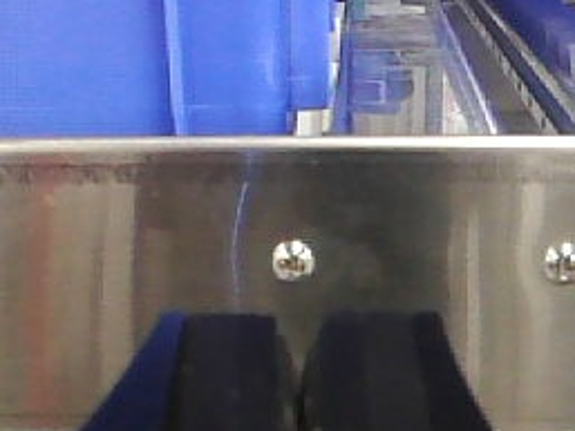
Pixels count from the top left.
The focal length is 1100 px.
distant one of point column 435, row 371, point column 222, row 211 = point column 222, row 211
point column 198, row 18 camera range = 24.3cm
camera range to point column 77, row 21 = 24.4cm
Distance (point column 435, row 371, point column 415, row 289) = 15.1cm
point column 415, row 289 z distance from camera = 25.3cm
